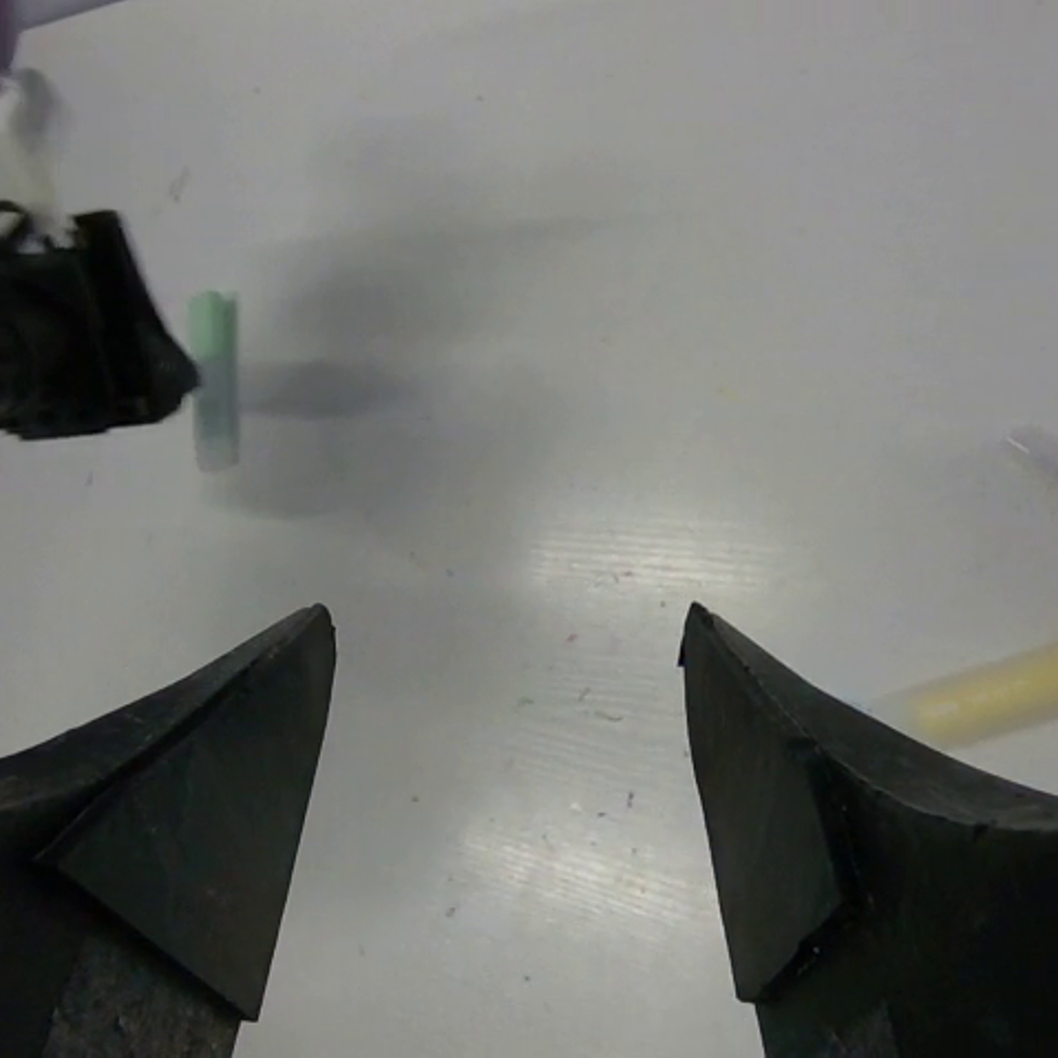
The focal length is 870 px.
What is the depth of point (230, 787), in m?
0.103
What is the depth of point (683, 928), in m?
0.372
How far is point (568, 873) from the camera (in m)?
0.398
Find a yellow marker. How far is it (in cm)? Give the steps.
Location: (1043, 683)
Opposite edges: (1011, 659), (1030, 723)
Apparent size = sqrt((1030 - 1011)^2 + (723 - 659)^2) = 67 px
Actual size ≈ 2.4 cm
Depth = focal length * actual size / apparent size = 870 * 2.4 / 67 = 31.2 cm
